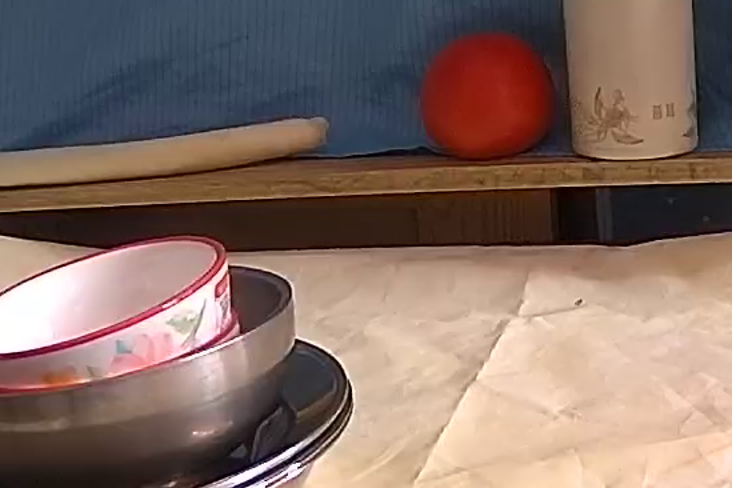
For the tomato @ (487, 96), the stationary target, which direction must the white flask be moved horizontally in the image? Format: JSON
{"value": "left"}
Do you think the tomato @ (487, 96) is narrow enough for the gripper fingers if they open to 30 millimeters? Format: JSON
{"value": false}
